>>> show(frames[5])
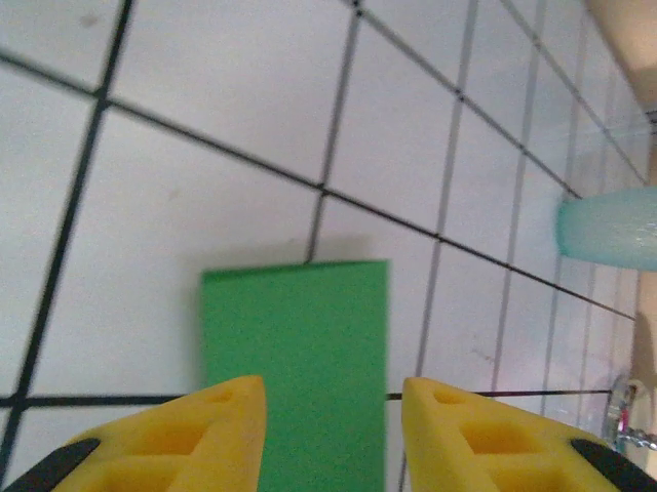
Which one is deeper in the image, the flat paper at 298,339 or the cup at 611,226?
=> The cup.
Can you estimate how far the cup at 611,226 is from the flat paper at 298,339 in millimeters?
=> 309 mm.
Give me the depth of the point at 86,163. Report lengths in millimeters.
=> 133 mm.
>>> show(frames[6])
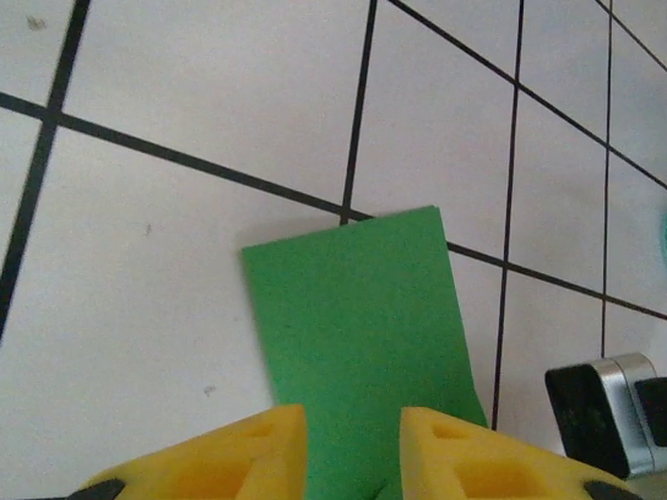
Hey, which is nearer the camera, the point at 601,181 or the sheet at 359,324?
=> The sheet at 359,324.
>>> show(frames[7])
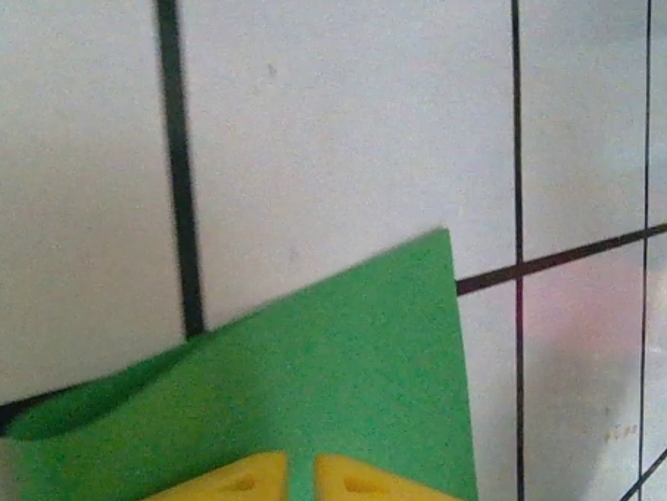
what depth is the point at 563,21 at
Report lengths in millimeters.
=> 169 mm.
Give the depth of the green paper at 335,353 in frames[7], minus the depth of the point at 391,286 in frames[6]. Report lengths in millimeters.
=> -89 mm.
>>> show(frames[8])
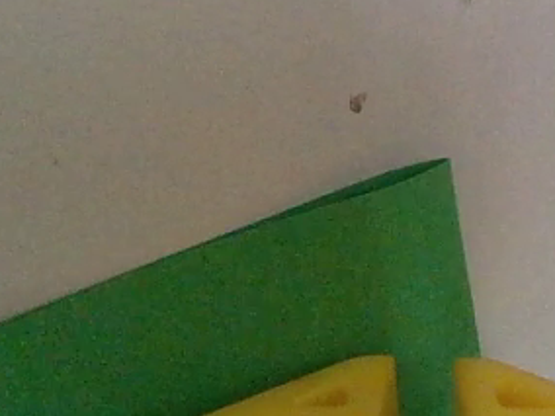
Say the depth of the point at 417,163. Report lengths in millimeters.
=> 91 mm.
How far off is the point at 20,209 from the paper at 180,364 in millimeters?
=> 23 mm.
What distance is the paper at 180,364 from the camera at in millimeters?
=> 84 mm.
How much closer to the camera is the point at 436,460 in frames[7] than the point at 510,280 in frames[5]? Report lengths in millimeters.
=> 196 mm.
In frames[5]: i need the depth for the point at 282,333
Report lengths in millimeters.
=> 168 mm.
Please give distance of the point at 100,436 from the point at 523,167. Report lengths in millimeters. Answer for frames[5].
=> 351 mm.
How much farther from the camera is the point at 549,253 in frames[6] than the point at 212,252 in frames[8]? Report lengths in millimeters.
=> 180 mm.
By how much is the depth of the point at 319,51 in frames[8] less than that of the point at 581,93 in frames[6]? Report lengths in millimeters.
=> 216 mm.
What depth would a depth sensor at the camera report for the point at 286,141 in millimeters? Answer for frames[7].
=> 96 mm.
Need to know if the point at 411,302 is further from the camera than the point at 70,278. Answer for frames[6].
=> Yes.
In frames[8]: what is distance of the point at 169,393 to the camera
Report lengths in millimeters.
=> 84 mm.
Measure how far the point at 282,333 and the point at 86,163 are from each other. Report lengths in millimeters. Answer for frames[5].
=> 95 mm.
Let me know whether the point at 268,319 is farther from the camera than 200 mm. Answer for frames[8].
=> No.
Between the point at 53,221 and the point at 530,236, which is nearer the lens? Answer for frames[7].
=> The point at 53,221.
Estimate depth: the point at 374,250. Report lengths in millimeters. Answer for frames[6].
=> 191 mm.
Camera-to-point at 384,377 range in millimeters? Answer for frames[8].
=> 86 mm.
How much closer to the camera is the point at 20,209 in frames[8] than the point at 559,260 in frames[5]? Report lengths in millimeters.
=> 317 mm.
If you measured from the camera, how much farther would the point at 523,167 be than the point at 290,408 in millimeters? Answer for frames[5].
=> 164 mm.
